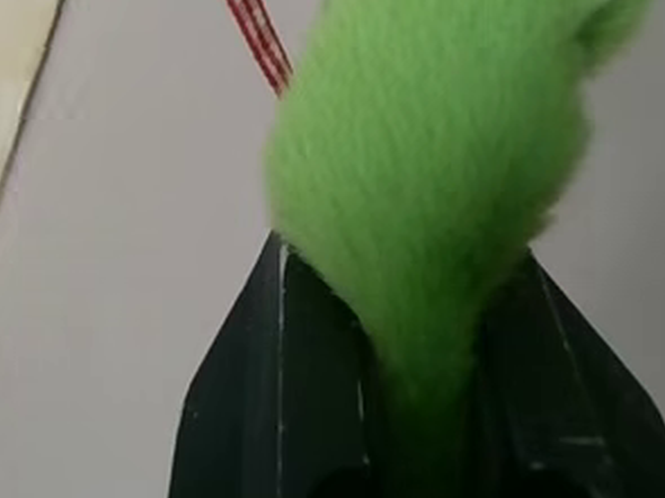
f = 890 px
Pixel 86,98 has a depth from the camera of 293 millimeters.
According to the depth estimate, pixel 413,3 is 65 millimeters from the camera.
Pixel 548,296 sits 72 millimeters from the camera.
